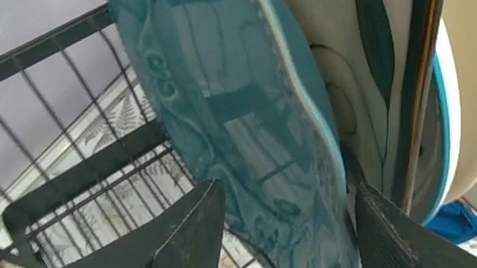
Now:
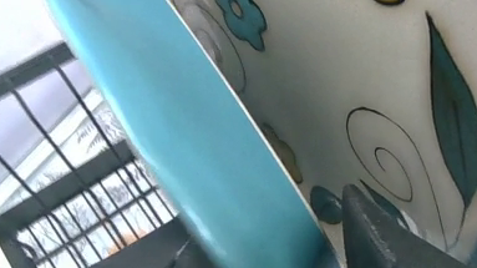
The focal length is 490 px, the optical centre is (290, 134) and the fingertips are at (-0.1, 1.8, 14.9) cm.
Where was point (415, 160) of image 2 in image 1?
[353, 84]
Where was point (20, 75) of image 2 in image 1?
[28, 50]
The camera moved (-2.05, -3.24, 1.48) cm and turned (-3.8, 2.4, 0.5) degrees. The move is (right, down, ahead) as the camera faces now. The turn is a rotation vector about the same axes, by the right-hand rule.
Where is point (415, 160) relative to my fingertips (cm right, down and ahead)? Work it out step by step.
Match in image 1: (353, 84)
Lens distortion: small
With the camera's turn undone = (353, 84) rotated by (3.8, -2.4, -0.5) degrees = (332, 51)
Parallax in y = 51 - 160 = -109 px
Pixels from centre = 51 - 134 = -83 px
Depth = (focal length × move down - pixels from centre × move ahead) / parallax = (490 × (-3.24) - (-83) × 1.48) / (-109) = (-1587.6 - (-122.84)) / (-109) = -1464.76 / (-109) = 13.4 cm
Right of the camera = (x - centre x) × depth / focal length = (415 - 290) × 13.4 / 490 = 3.4 cm
Down from the camera = (y - centre y) × depth / focal length = (160 - 134) × 13.4 / 490 = 0.7 cm
From the fingertips = (right, down, depth) - fingertips = (3.4, 0.7, 13.4) - (-0.1, 1.8, 14.9) = (3.5, -1.1, -1.5) cm
Between the fingers? maybe
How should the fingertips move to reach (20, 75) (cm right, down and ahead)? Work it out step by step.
Match in image 1: (28, 50)
Lens distortion: small
With the camera's turn undone = (28, 50) rotated by (3.8, -2.4, -0.5) degrees = (-4, 16)
Parallax in y = 16 - 75 = -59 px
Pixels from centre = 16 - 134 = -118 px
Depth = (focal length × move down - pixels from centre × move ahead) / parallax = (490 × (-3.24) - (-118) × 1.48) / (-59) = (-1587.6 - (-174.64)) / (-59) = -1412.96 / (-59) = 23.9 cm
Right of the camera = (x - centre x) × depth / focal length = (20 - 290) × 23.9 / 490 = -13.2 cm
Down from the camera = (y - centre y) × depth / focal length = (75 - 134) × 23.9 / 490 = -2.9 cm
From the fingertips = (right, down, depth) - fingertips = (-13.2, -2.9, 23.9) - (-0.1, 1.8, 14.9) = (-13.1, -4.7, 9.0) cm
Between the fingers? no
